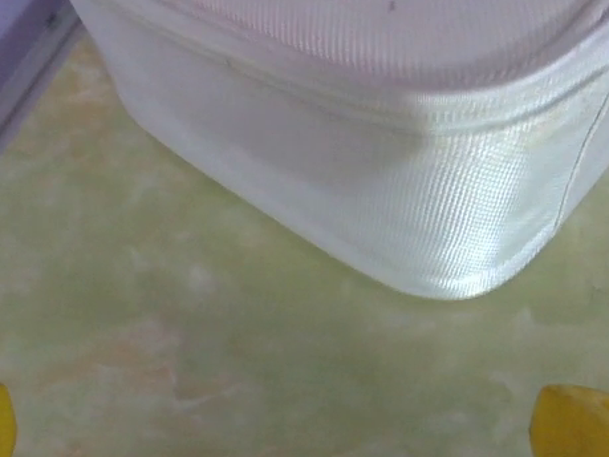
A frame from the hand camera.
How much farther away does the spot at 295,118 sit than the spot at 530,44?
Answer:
Close to 2.6 centimetres.
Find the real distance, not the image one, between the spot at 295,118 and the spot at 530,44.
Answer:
approx 5.9 centimetres
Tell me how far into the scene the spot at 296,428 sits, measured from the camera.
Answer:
Roughly 16.4 centimetres from the viewpoint.
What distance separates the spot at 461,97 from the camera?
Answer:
11.2 centimetres, roughly.
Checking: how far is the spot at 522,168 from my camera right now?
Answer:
Looks like 13.3 centimetres.
